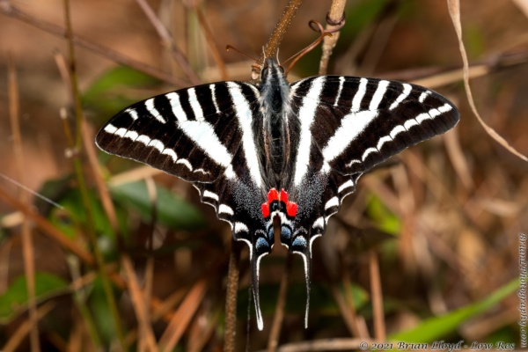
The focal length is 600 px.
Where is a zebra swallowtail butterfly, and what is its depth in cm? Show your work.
Location: (278, 148)
Edges: (101, 148), (455, 124)
Size in the image = √((455 - 101)² + (148 - 124)²) = 355 px
Real size ≈ 7.0 cm
Distance = focal length × real size / size in the image = 600 × 7.0 / 355 = 11.8 cm
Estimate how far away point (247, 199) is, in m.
0.122
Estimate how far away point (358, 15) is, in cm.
15.1
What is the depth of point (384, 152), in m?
0.113
